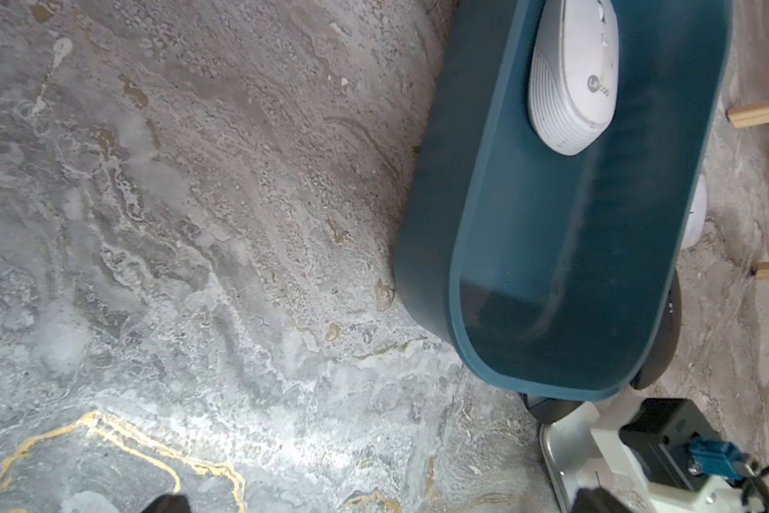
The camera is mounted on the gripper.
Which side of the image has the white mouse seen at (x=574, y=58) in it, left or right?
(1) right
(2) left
1

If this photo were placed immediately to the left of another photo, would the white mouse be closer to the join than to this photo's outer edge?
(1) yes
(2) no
1

